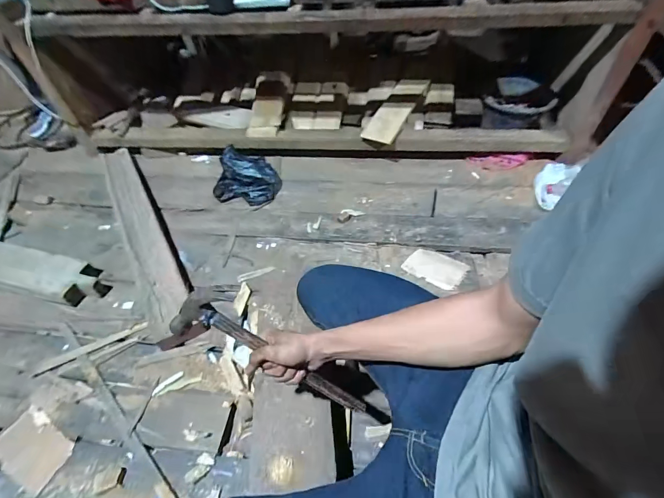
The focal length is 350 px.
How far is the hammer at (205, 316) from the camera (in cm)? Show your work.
Edge pixels: (169, 326), (370, 405)
Actual size parallel to the image plane ≈ 31.9 cm
Size in the image = √((370 − 169)² + (405 − 326)²) = 216 px
Distance = focal length × actual size / size in the image = 350 × 31.9 / 216 = 51.7 cm
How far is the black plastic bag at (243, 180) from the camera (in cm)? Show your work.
Edge pixels: (220, 174), (281, 187)
Actual size parallel to the image plane ≈ 21.2 cm
Size in the image = √((281 − 220)² + (187 − 174)²) = 62 px
Distance = focal length × actual size / size in the image = 350 × 21.2 / 62 = 119.7 cm
